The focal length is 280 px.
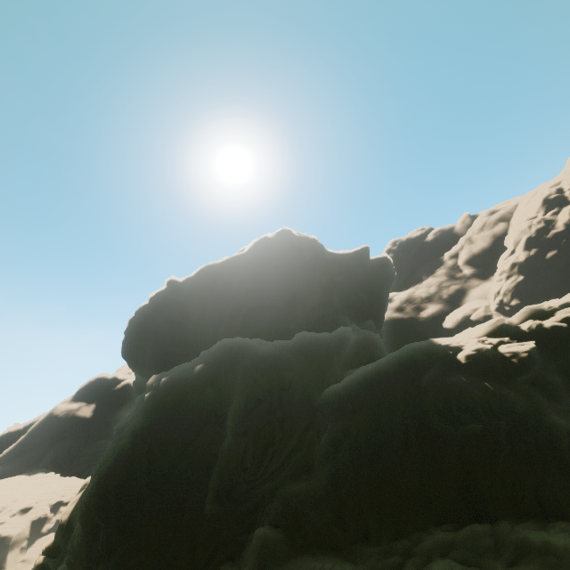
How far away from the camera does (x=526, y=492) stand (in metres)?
13.2

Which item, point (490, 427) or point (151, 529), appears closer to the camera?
point (490, 427)

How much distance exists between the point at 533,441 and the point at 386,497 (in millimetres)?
7988

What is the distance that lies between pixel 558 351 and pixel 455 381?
803cm

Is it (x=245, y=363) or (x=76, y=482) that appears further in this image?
(x=76, y=482)

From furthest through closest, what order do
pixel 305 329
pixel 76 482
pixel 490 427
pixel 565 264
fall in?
pixel 76 482 > pixel 565 264 > pixel 305 329 > pixel 490 427

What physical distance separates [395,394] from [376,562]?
8.65 meters

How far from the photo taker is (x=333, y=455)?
17906 millimetres

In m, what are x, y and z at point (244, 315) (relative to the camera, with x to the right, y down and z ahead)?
(-5.43, 4.12, 38.19)

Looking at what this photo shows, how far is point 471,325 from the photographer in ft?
215

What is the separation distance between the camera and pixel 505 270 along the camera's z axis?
6234cm

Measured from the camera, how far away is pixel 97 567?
18.0 metres

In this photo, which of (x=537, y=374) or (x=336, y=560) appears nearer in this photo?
(x=336, y=560)

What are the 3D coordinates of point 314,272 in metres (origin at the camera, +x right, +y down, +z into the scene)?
(4.83, -2.09, 46.09)

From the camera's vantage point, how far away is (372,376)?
19.6m

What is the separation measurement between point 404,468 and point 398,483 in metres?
0.88

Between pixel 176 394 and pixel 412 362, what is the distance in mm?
17085

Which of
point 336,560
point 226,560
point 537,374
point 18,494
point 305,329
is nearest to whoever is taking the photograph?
point 336,560

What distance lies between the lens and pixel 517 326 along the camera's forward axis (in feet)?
65.8

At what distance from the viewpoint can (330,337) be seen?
2805 centimetres

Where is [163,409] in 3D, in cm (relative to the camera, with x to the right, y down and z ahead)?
(-853, 872, 2000)

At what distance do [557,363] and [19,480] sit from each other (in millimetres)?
108350

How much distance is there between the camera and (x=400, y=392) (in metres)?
19.2
